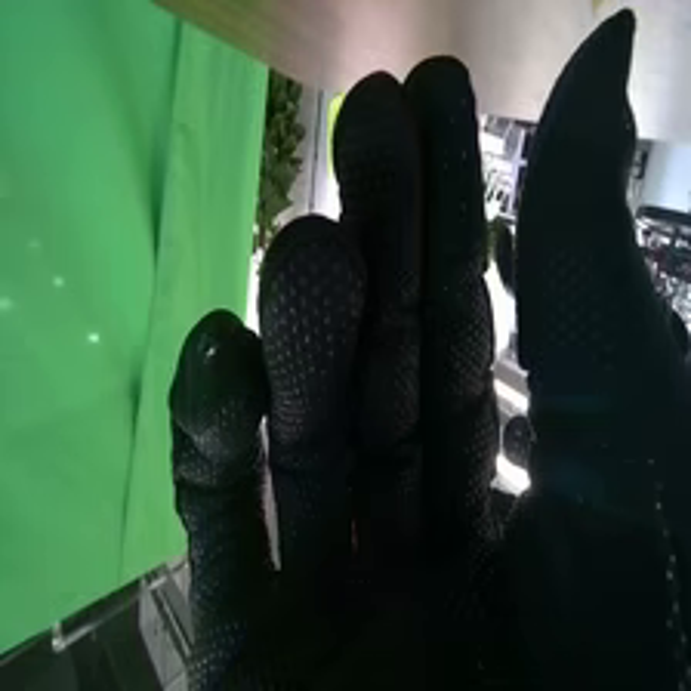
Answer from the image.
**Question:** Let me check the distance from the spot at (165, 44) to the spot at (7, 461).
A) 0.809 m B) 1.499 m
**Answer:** A

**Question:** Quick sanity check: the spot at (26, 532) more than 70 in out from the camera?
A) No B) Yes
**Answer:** A

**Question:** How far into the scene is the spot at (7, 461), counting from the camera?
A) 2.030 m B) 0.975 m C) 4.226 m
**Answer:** B

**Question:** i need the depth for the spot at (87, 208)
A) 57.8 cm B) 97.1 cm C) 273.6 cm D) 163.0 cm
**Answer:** B

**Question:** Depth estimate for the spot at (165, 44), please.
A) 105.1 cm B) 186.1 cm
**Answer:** A

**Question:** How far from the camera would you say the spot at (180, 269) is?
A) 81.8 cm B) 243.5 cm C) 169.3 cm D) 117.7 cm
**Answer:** D

